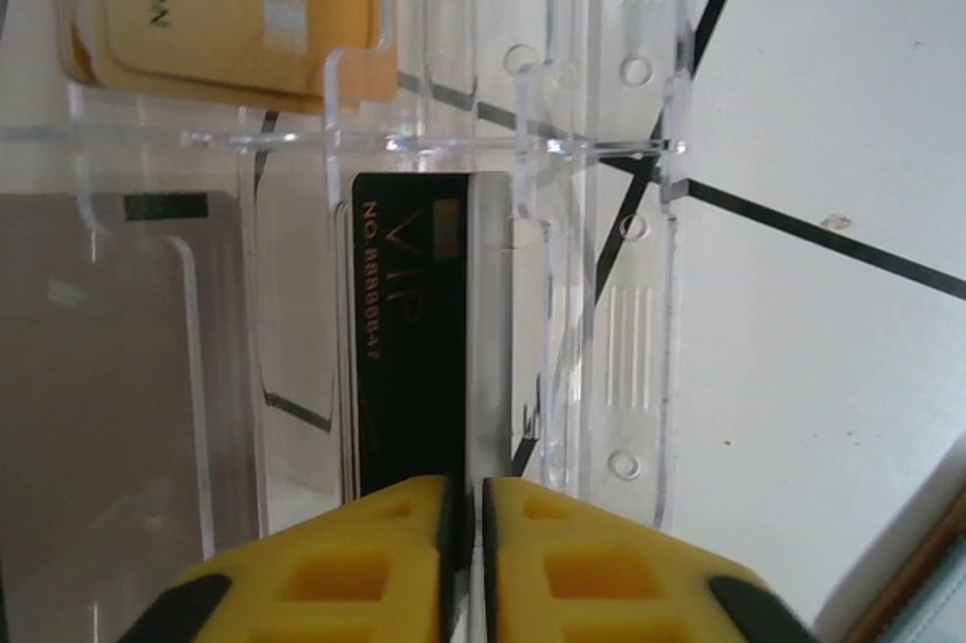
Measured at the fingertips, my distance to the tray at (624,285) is 8 centimetres.
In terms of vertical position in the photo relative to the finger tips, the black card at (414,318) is further up.
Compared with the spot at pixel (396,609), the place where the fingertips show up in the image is higher.
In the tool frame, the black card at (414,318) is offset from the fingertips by 1 centimetre to the left, 2 centimetres up and 2 centimetres forward.
